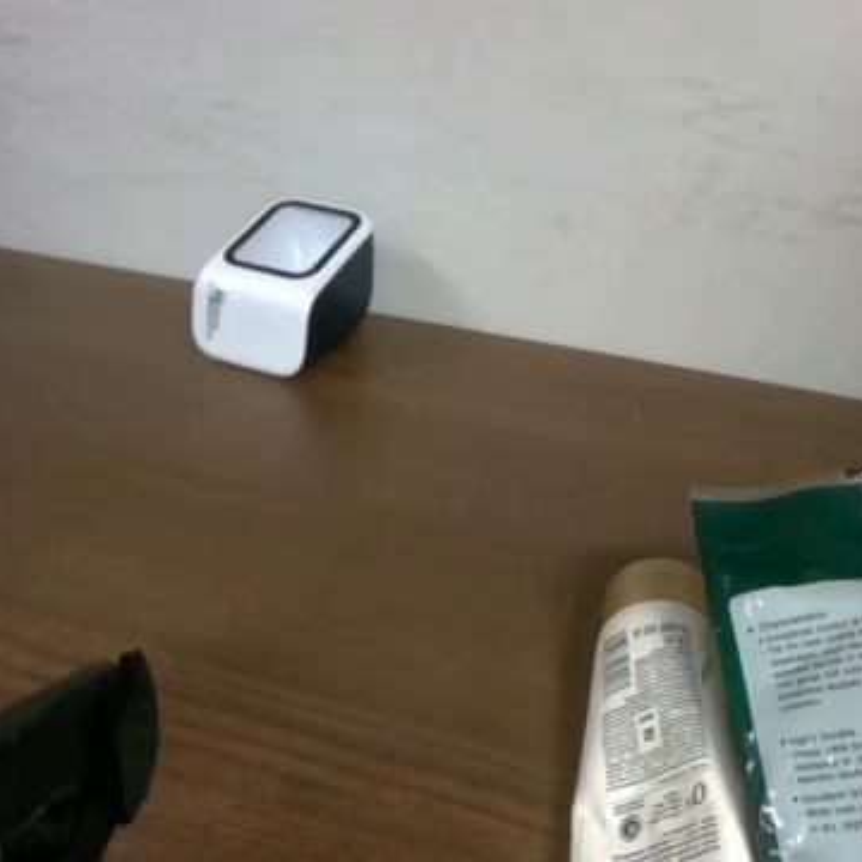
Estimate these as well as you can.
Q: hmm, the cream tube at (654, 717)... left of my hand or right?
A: right
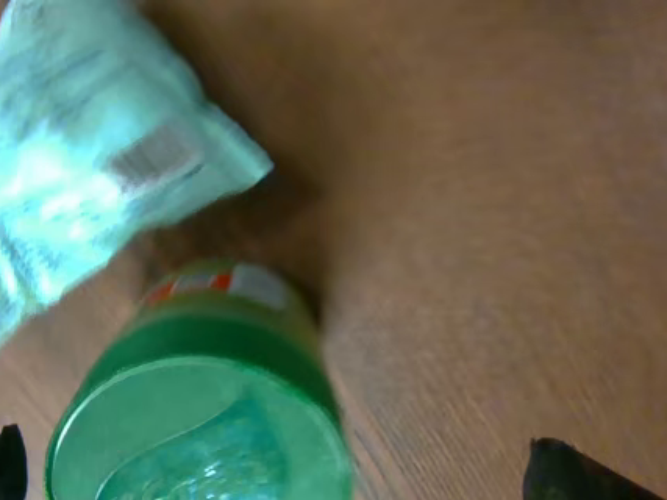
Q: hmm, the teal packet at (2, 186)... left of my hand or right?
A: left
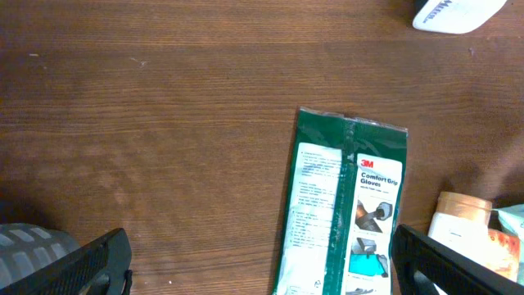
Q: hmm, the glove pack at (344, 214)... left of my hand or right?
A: right
